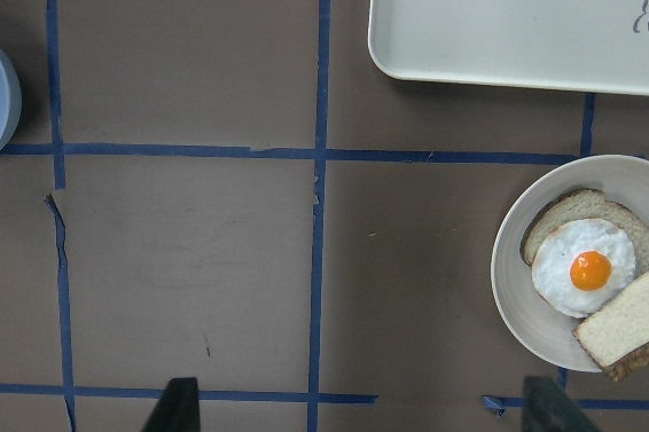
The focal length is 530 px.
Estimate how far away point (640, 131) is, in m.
0.481
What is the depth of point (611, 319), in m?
0.448
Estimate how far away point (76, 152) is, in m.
0.486
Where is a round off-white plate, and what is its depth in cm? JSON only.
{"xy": [634, 181], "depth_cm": 47.3}
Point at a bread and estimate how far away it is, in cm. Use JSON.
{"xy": [634, 330], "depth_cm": 43.7}
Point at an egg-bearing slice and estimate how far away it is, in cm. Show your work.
Position in the image: (583, 266)
Edges: (543, 296), (622, 230)
Size in the image = √((622 - 543)² + (296 - 230)²) = 103 px
Real size ≈ 9.1 cm
Distance = focal length × real size / size in the image = 530 × 9.1 / 103 = 46.8 cm
